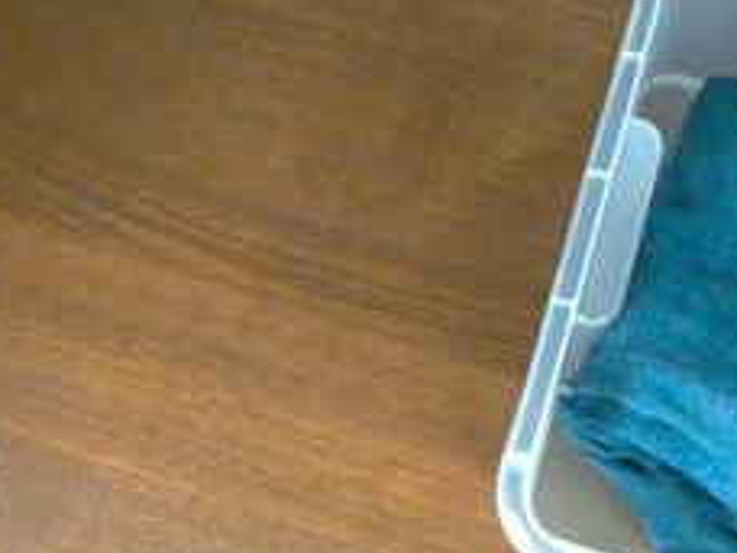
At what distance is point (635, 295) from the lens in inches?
16.37

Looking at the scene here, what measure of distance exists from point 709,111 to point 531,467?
199 mm

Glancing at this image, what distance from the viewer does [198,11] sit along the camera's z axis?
1.841 ft

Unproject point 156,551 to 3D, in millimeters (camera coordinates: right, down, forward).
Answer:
(-95, 124, 481)

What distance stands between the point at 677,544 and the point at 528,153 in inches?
8.11

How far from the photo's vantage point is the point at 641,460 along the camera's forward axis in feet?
1.30

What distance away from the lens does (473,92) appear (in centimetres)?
53.7

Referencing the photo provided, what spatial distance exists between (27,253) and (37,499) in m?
0.12

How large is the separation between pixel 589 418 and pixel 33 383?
0.873 feet

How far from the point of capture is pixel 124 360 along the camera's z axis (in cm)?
50.8

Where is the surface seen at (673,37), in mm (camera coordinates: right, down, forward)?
(139, -109, 469)

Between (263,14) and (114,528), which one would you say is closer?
(114,528)

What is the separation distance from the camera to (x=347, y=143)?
20.97 inches

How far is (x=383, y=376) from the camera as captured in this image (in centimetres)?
49.7

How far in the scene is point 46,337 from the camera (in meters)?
0.51

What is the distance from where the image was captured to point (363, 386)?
496 millimetres

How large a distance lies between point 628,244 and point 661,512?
10.8 centimetres

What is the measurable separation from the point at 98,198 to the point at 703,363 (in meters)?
0.30

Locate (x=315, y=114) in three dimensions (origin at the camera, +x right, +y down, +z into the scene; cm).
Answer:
(-2.6, -8.2, 53.9)
